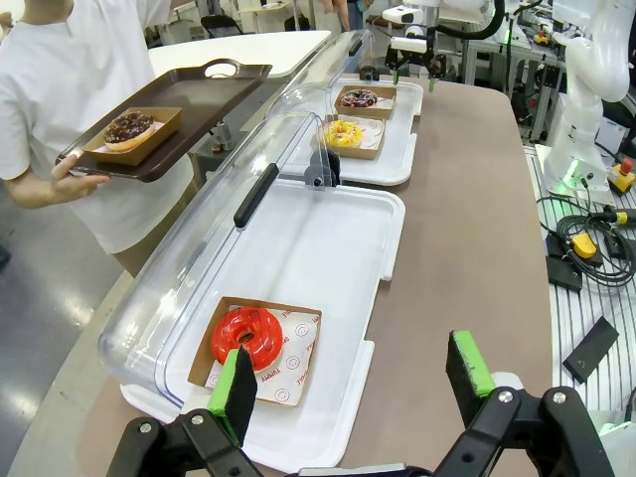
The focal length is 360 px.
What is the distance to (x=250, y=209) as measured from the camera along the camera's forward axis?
349mm

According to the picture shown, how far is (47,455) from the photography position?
1.02 m

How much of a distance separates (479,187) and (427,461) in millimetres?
497

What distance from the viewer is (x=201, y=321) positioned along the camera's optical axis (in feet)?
1.57

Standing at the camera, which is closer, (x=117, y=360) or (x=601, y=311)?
(x=117, y=360)

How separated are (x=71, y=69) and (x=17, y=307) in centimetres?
185.2

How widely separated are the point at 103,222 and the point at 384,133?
63.7 centimetres

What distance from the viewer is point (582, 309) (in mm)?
594

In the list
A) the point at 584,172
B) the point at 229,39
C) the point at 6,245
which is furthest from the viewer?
the point at 6,245

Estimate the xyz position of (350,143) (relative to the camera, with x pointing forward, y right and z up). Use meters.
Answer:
(0.718, 0.068, 0.205)

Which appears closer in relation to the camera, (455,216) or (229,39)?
(455,216)

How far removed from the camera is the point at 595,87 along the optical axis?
24.03 inches

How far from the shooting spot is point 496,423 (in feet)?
0.25

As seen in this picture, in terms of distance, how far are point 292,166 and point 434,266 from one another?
0.33 metres

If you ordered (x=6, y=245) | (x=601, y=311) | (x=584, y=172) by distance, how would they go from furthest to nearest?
(x=6, y=245) → (x=584, y=172) → (x=601, y=311)

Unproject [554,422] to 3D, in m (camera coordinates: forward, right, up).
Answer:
(0.073, 0.063, -0.048)

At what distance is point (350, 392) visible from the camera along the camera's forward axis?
0.39 m

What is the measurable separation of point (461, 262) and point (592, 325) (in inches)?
14.40

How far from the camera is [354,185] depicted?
2.159 ft

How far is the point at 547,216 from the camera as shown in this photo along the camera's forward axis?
0.77 metres

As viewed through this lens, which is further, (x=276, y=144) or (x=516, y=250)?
(x=516, y=250)

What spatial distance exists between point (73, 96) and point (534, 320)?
82.0 centimetres

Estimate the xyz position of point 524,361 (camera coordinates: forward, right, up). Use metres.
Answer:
(0.408, 0.276, -0.156)
